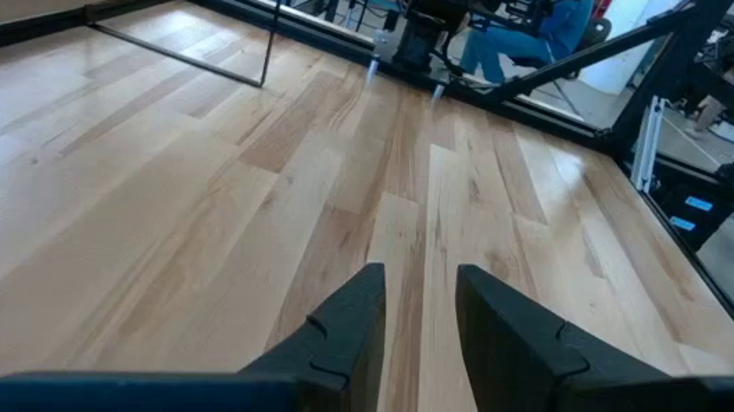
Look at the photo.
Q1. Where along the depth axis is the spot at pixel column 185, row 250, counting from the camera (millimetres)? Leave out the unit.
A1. 286

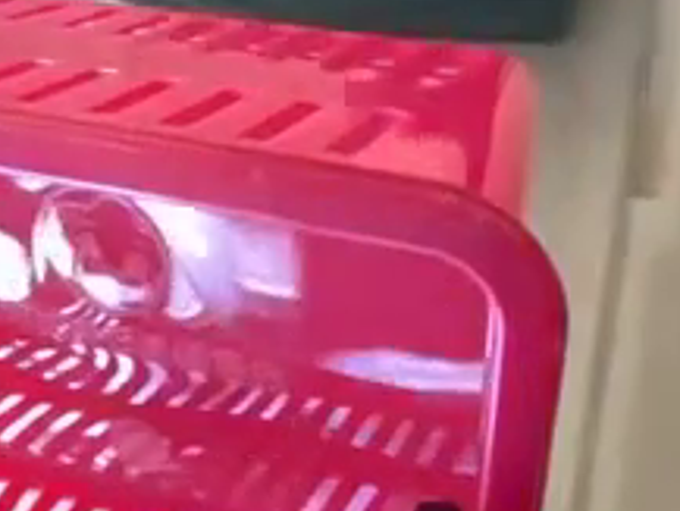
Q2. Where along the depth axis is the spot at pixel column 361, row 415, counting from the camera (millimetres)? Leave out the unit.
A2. 178

